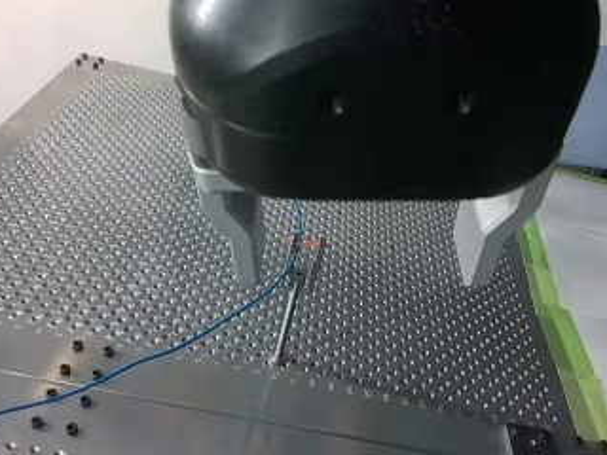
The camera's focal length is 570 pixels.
The thin post seen at (291, 304) appears at a camera distance of 56 cm.
The depth gap between the spot at pixel (397, 425) and the farther perforated bench seen at (54, 218) is 15 cm.
The scene depth at the plain metal strip seen at (196, 399) is 55 cm.
The spot at pixel (433, 385) sits 63 cm from the camera.
The estimated depth of the spot at pixel (600, 370) from the camera is 70 cm.
The depth of the spot at pixel (165, 163) is 87 cm.
Taking depth into account, the thin post seen at (291, 304) and the perforated bench seen at (54, 218) are 35 cm apart.
